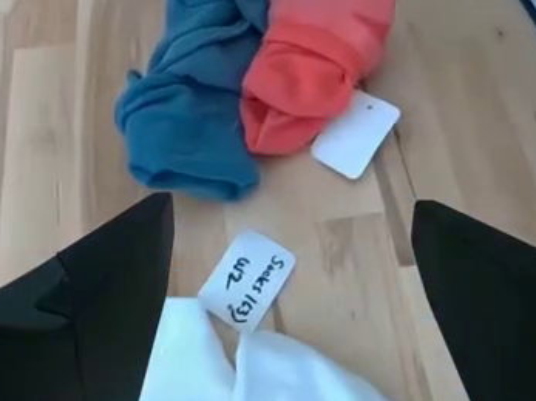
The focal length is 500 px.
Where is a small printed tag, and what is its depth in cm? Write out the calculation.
Pixel: (249, 276)
Endpoints: (222, 318), (272, 242)
Size in the image = √((272 − 222)² + (318 − 242)²) = 91 px
Physical size ≈ 4.8 cm
Depth = focal length × physical size / size in the image = 500 × 4.8 / 91 = 26.4 cm
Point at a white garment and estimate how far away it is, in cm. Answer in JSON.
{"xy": [286, 377], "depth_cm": 22.2}
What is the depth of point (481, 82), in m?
0.312
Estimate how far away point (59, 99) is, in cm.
32.6
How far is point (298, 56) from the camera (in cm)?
28.5
